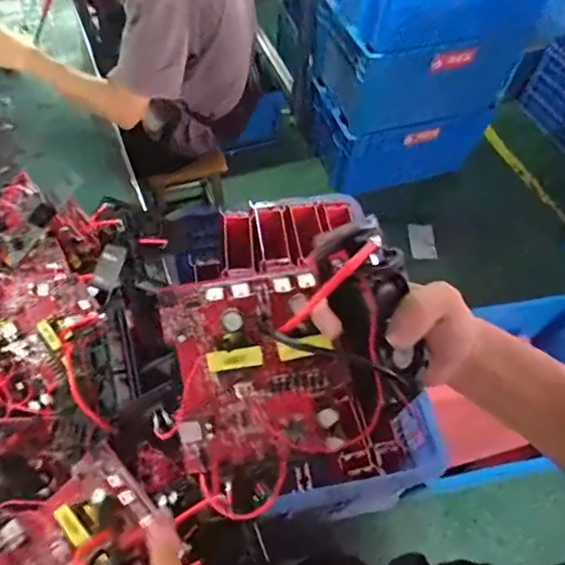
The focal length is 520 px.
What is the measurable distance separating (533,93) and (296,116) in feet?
3.403

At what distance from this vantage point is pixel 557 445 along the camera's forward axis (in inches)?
15.56

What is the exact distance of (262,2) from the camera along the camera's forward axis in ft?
7.546

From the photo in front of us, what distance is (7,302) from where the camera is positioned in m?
0.644

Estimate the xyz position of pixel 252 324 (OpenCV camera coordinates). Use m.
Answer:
(-0.021, 0.029, 0.359)

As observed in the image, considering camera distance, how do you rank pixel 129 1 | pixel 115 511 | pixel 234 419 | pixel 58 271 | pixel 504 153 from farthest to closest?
pixel 504 153
pixel 129 1
pixel 58 271
pixel 115 511
pixel 234 419

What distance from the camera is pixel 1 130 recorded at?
0.951m

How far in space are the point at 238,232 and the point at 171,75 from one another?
32.3cm

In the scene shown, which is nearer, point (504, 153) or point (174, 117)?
point (174, 117)

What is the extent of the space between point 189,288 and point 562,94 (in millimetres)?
2252

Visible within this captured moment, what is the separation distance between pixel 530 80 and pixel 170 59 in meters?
1.793

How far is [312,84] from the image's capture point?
1859 millimetres

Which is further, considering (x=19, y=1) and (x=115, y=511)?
(x=19, y=1)

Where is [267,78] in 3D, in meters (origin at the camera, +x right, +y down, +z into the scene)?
(-0.064, -0.865, 2.197)

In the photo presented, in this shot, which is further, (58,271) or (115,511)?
(58,271)

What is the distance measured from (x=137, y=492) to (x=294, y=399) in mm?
202

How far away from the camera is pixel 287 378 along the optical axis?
0.352 meters

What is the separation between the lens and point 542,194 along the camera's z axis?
1.974 meters

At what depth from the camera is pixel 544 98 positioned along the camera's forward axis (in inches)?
86.35

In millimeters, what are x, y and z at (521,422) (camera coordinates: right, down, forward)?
(183, 107, 394)

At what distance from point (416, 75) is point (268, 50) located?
757mm

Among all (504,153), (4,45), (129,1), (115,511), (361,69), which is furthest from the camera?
(504,153)

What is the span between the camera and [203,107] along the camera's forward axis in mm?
1164
